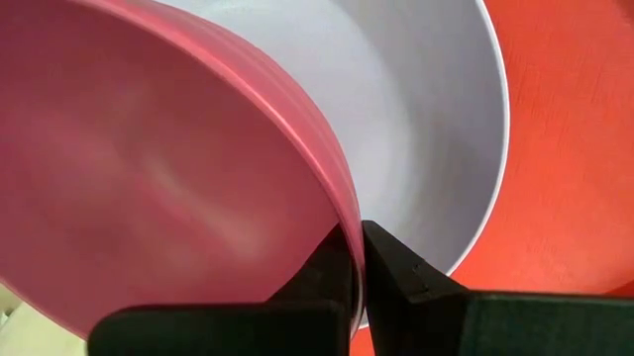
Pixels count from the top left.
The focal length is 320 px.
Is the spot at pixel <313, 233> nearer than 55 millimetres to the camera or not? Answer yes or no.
no

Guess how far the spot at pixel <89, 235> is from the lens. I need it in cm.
14.5 centimetres

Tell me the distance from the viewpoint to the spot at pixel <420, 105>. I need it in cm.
16.6 centimetres

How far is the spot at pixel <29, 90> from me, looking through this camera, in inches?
4.5 inches

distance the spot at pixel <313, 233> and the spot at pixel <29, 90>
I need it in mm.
115 millimetres

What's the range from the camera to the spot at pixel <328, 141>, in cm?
9.3 centimetres

